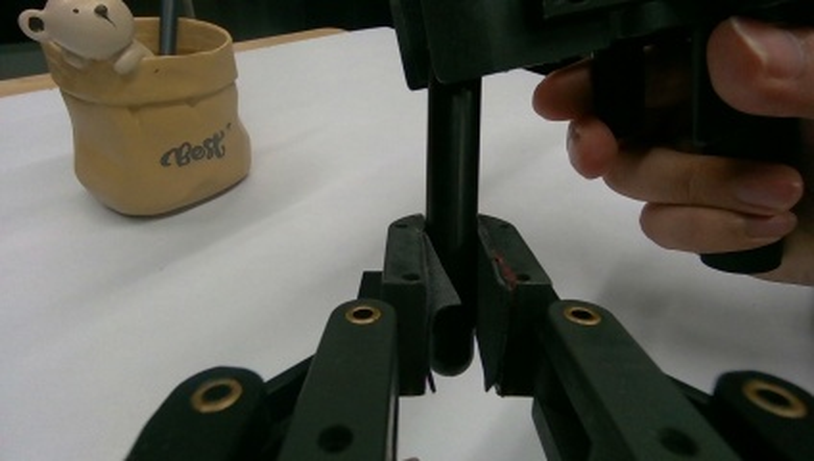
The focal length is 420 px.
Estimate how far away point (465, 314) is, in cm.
8.8
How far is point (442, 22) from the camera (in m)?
0.070
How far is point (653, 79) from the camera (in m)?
0.141
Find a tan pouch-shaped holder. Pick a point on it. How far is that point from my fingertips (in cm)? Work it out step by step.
Where the fingertips would meet: pixel (443, 258), depth ~ 11.4 cm
Tan pouch-shaped holder: pixel (162, 148), depth ~ 19.1 cm
Forward = object depth - fingertip depth = 19.1 - 11.4 = 7.7 cm
Right of the fingertips ~ -12.3 cm
Down from the fingertips ~ -4.5 cm
Distance = sqrt(forward**2 + right**2 + down**2) = sqrt(7.7**2 + (-12.3)**2 + (-4.5)**2) = 15.2 cm
